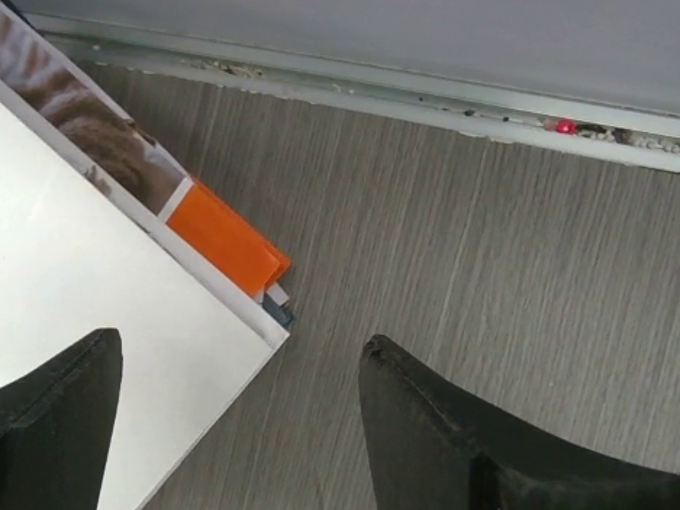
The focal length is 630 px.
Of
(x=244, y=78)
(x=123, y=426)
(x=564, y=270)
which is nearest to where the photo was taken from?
(x=123, y=426)

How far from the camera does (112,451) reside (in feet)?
0.711

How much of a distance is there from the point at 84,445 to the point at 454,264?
0.223 meters

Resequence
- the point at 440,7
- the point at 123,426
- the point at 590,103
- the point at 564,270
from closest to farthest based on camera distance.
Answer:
the point at 123,426 → the point at 440,7 → the point at 564,270 → the point at 590,103

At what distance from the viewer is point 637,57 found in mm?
277

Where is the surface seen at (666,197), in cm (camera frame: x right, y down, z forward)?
(14.2, -2.5, 29.9)

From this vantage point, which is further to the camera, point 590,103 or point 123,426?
point 590,103

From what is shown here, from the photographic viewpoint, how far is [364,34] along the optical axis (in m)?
0.311

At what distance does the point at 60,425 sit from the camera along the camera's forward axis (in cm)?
9.7

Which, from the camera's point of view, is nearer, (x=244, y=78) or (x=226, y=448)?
(x=226, y=448)

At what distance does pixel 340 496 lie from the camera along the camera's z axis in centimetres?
30.8

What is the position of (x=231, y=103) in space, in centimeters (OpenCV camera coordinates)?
(-5.8, -7.9, 32.6)

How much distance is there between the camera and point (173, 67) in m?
0.373

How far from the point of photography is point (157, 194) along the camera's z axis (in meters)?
0.260

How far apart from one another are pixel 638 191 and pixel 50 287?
0.836 ft

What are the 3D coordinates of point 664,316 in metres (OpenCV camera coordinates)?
(0.140, 0.027, 0.296)

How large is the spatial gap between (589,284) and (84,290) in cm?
22.0

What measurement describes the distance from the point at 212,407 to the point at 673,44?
0.222 m

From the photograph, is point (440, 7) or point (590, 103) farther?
point (590, 103)

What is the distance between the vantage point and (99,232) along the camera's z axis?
8.66 inches

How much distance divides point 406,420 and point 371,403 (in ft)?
0.099

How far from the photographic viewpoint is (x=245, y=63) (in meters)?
0.364

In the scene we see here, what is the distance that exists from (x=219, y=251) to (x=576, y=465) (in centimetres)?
20.0
